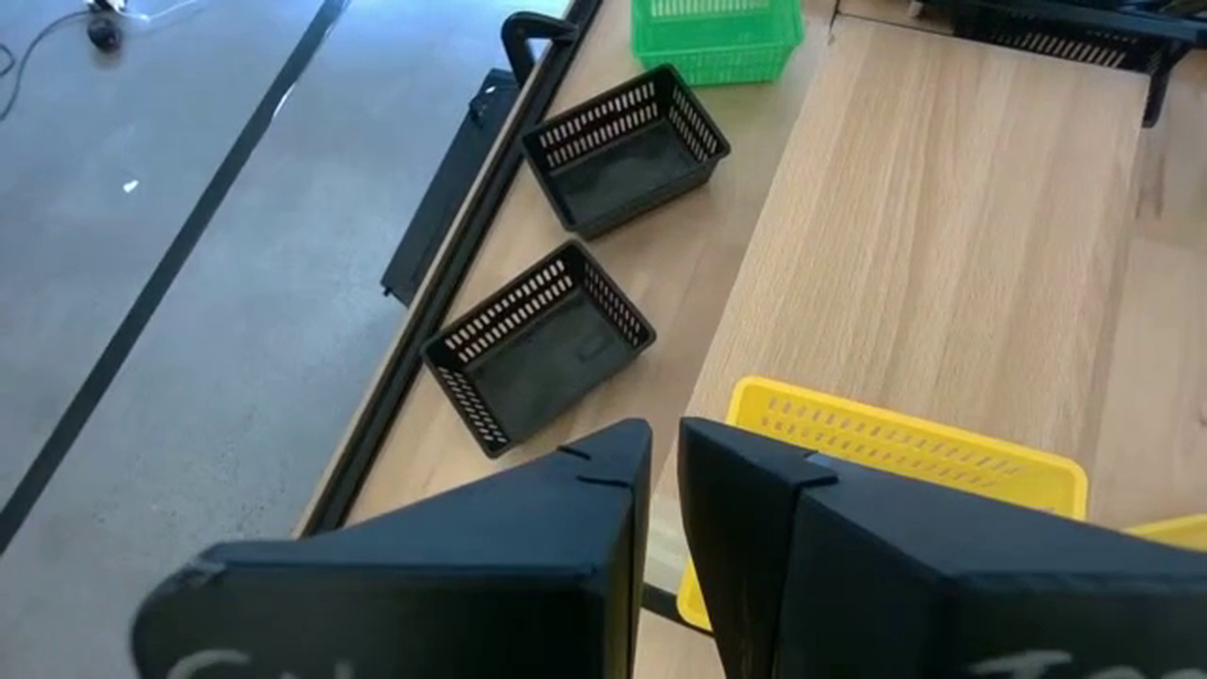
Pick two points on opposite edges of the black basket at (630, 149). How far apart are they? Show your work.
True size ≈ 11.6 cm
Edge pixels: (600, 96), (655, 206)
Size in the image = √((655 − 600)² + (206 − 96)²) = 123 px
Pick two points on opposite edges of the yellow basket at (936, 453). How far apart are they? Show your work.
True size ≈ 15.2 cm
Edge pixels: (731, 399), (1086, 493)
Size in the image = √((1086 − 731)² + (493 − 399)²) = 367 px
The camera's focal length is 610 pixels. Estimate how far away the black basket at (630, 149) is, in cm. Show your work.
Distance = focal length × true size / size in the image = 610 × 11.6 / 123 = 57.5 cm
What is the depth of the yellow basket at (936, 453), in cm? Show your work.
Distance = focal length × true size / size in the image = 610 × 15.2 / 367 = 25.3 cm
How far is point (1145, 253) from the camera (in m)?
0.496
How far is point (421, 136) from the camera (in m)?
1.690
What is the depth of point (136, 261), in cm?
166.3
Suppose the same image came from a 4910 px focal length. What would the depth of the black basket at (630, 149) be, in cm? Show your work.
Distance = focal length × true size / size in the image = 4910 × 11.6 / 123 = 463.1 cm
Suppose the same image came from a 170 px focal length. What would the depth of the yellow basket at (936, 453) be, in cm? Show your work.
Distance = focal length × true size / size in the image = 170 × 15.2 / 367 = 7.0 cm
